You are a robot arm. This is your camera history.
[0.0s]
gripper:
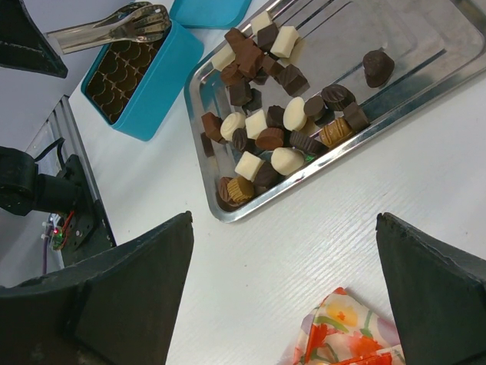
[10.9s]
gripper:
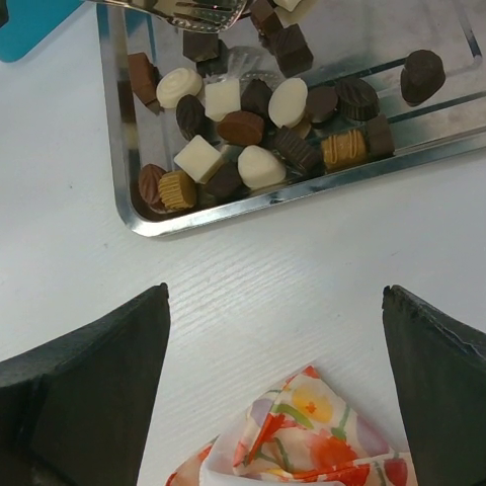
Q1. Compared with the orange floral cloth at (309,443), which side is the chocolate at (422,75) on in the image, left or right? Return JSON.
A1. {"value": "right"}

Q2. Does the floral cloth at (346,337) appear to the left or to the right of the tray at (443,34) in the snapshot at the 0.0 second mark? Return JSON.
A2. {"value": "left"}

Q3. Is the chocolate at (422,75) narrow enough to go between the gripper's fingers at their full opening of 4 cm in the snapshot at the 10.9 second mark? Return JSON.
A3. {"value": true}

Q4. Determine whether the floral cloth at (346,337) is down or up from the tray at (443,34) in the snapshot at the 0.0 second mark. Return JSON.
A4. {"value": "down"}

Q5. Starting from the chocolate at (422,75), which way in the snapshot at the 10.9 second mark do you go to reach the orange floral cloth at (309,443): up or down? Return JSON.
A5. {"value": "down"}

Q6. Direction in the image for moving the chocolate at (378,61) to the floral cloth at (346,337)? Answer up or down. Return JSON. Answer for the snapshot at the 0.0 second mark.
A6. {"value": "down"}

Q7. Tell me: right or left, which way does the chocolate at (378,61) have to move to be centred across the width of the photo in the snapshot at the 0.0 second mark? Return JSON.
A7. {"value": "left"}

